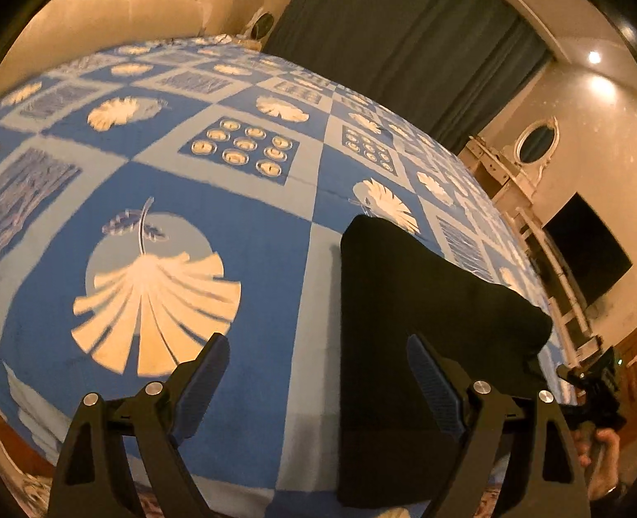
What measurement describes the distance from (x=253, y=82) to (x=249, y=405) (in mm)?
759

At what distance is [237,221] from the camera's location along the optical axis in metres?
0.23

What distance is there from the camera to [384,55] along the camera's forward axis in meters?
2.08

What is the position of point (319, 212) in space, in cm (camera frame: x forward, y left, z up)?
(29.7, -0.1, 5.6)

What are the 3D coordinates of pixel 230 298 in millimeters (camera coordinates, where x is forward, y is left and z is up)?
(177, 65, -29)

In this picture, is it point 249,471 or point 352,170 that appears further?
point 352,170

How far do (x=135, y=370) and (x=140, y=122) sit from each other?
1.144ft

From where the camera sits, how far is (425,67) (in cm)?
210.4

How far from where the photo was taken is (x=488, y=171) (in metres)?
2.13

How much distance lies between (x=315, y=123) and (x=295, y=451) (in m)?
0.58

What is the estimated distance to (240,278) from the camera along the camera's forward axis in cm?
19.2

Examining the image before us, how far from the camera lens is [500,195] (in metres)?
1.94

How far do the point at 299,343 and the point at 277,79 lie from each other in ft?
2.92

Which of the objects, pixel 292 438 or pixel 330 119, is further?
pixel 330 119

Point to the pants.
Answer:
[420,322]

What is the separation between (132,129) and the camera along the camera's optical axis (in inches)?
9.76

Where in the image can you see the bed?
[255,248]

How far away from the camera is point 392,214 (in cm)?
38.5

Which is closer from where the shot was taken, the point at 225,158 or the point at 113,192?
the point at 113,192
